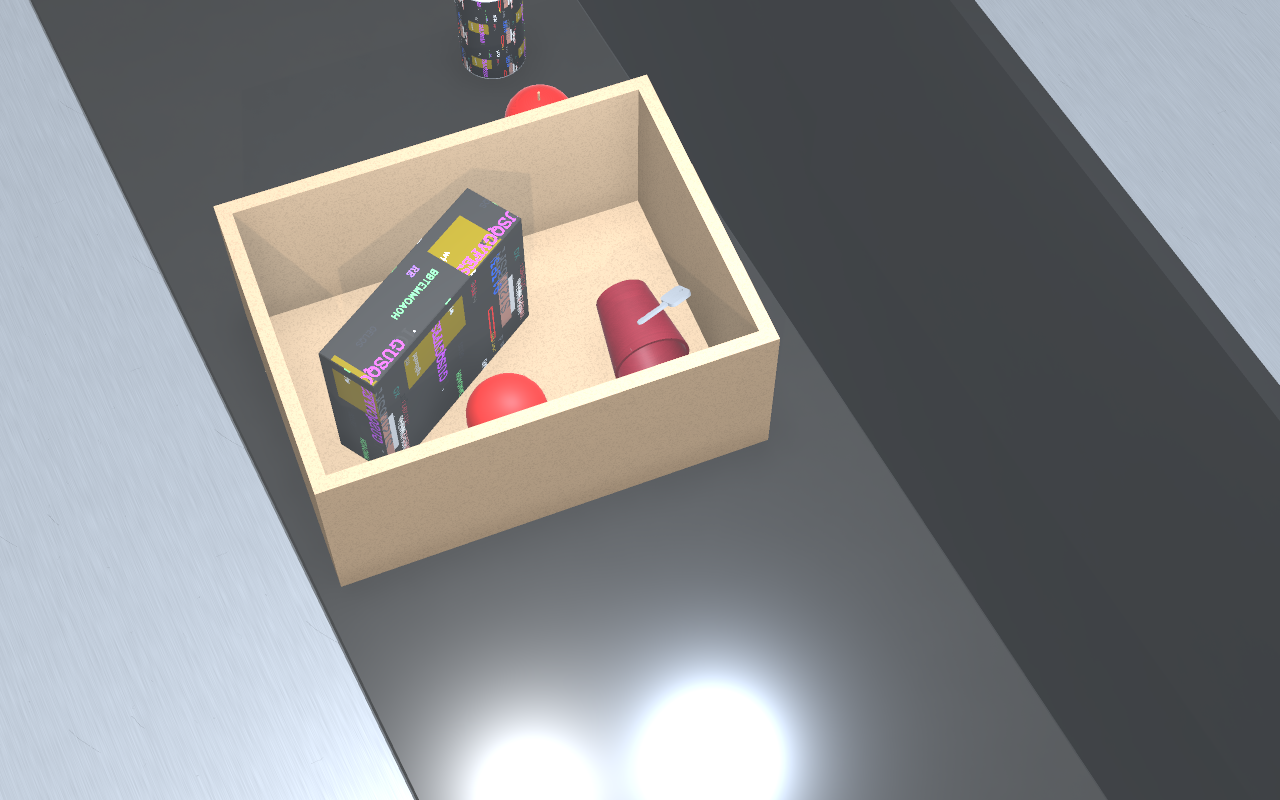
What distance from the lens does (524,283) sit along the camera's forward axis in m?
1.829

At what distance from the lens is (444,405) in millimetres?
1812

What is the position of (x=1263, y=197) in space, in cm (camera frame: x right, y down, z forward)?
(84.7, -27.5, 274.6)

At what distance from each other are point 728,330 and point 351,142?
1.511ft

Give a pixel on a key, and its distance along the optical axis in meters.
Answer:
[668,300], 1.800 meters

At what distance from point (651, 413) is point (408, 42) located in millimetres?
571

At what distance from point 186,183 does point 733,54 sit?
72.7 centimetres

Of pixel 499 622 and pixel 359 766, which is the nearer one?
pixel 499 622

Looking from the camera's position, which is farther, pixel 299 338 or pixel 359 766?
pixel 359 766

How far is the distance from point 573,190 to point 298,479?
37.3 cm

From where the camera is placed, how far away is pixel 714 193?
8.744ft

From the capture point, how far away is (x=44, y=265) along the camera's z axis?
268.2 cm

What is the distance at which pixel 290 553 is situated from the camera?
2468mm

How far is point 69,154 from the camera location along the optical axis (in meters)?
2.775

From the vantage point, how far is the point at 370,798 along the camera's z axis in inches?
90.97

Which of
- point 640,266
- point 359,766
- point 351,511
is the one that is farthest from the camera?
point 359,766

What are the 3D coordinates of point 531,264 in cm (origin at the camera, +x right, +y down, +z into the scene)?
(-10.2, -12.8, 190.8)

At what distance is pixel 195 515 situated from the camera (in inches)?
98.19
